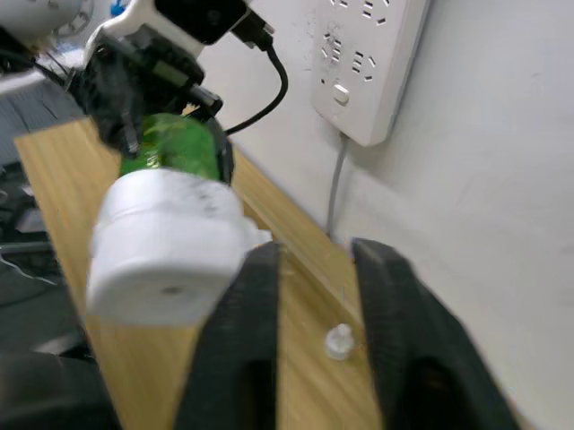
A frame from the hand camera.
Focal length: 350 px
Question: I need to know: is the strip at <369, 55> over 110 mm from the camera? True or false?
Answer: True.

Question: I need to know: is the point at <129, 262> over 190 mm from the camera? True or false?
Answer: False.

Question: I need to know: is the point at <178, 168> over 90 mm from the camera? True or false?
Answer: True.

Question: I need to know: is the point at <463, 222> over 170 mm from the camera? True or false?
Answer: True.

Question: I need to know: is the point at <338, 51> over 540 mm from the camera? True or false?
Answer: False.

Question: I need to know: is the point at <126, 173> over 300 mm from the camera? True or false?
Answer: False.

